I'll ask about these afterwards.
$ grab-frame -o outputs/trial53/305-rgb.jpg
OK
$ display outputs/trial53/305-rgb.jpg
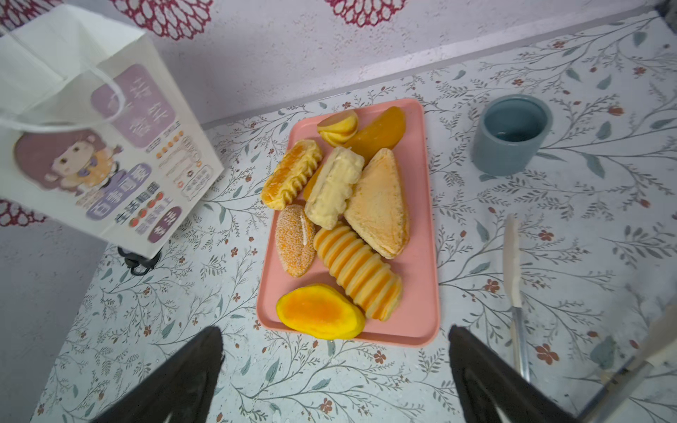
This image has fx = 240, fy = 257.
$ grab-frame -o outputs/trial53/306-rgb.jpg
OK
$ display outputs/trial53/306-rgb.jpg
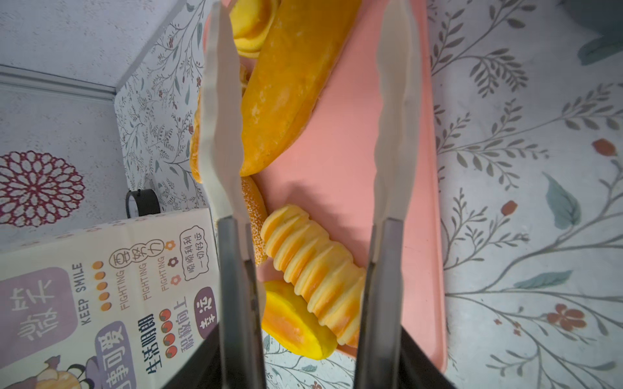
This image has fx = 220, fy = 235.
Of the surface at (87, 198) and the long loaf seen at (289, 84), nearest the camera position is the long loaf seen at (289, 84).
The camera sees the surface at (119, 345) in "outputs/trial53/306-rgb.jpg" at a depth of 25.1 centimetres.
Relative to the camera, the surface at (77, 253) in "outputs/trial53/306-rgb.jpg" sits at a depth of 23.3 centimetres.
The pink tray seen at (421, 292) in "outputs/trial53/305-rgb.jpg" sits 31.2 centimetres from the camera.
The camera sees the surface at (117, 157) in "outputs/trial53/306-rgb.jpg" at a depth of 64.7 centimetres.
